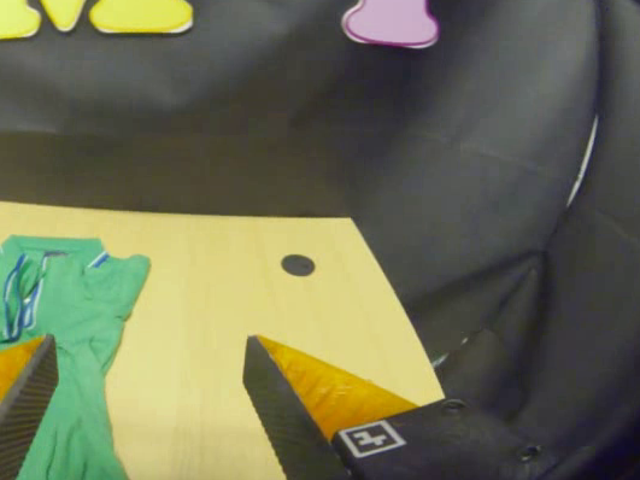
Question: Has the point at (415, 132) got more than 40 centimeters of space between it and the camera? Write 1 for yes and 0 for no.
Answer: 1

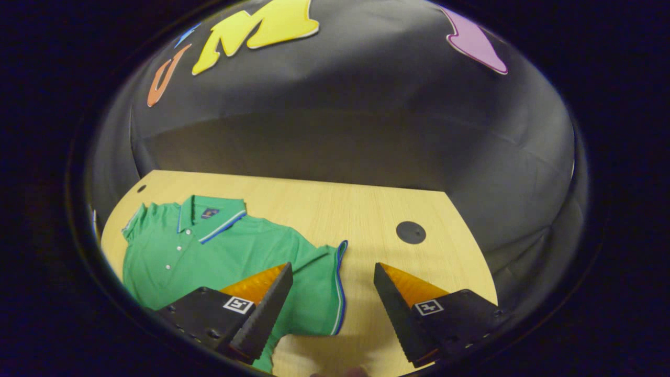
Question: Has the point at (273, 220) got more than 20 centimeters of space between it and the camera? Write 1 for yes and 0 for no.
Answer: 1

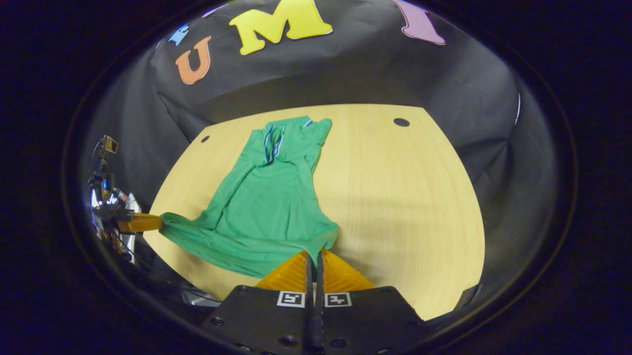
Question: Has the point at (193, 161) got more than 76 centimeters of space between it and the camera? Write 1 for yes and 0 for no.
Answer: 0

